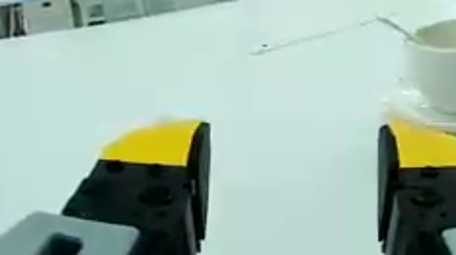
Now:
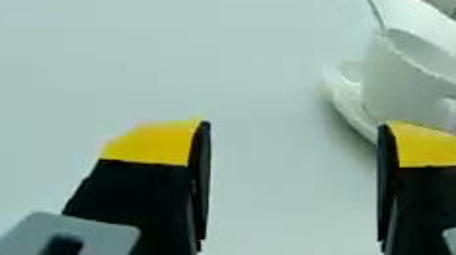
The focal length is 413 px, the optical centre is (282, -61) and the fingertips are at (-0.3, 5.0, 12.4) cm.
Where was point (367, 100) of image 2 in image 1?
[430, 99]
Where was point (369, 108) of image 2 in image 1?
[431, 106]
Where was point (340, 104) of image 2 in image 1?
[409, 115]
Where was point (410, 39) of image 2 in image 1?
[439, 29]
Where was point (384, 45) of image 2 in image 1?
[415, 48]
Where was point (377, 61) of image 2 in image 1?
[418, 63]
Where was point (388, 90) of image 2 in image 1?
[441, 81]
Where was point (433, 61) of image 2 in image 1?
out of view
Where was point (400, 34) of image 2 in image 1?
[430, 28]
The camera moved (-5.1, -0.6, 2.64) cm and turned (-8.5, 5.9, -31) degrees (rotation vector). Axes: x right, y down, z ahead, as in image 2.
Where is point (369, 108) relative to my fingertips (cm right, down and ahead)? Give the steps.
Same point in image 1: (431, 106)
Lens distortion: significant, but it mostly cancels in the depth
Without the rotation = (431, 106) rotated by (8.5, -5.9, 31) degrees = (297, 76)
Shift in x = 297 − 369 = -72 px
Pixels from centre = 297 − 282 = 15 px
Depth = (focal length × move right − pixels from centre × move ahead) / shift = (413 × (-5.1) − 15 × 2.64) / (-72) = (-2106.3 − 39.6) / (-72) = -2145.9 / (-72) = 29.8 cm
Right of the camera ≈ 6.8 cm
Down from the camera ≈ 13.2 cm
From the fingertips = (right, down, depth) − fingertips = (6.8, 13.2, 29.8) − (-0.3, 5.0, 12.4) = (7.1, 8.2, 17.4) cm
Between the fingers? no
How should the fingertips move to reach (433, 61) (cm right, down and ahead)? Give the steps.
Same point in image 1: out of view, so can't triangulate
Depth by eye ≈ 34.1 cm
Right of the camera ≈ 13.5 cm
Down from the camera ≈ 10.9 cm
From the fingertips = (right, down, depth) − fingertips = (13.5, 10.9, 34.1) − (-0.3, 5.0, 12.4) = (13.8, 5.9, 21.7) cm
Between the fingers? no
